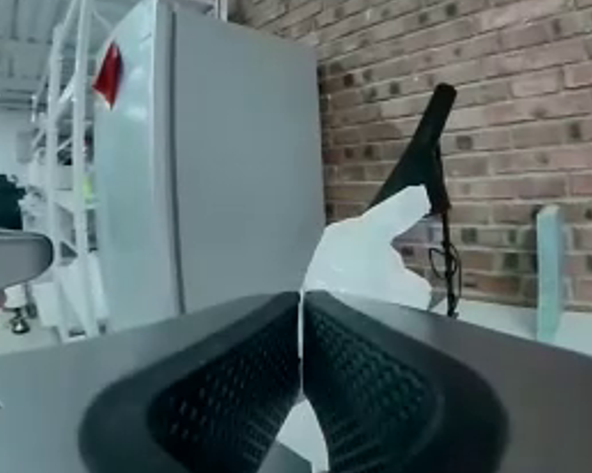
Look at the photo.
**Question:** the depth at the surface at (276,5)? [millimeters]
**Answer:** 1118

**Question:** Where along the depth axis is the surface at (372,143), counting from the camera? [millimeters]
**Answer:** 964

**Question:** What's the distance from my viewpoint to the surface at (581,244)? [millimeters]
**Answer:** 641

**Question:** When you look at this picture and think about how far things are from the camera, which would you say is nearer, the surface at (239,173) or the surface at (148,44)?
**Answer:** surface at (148,44)

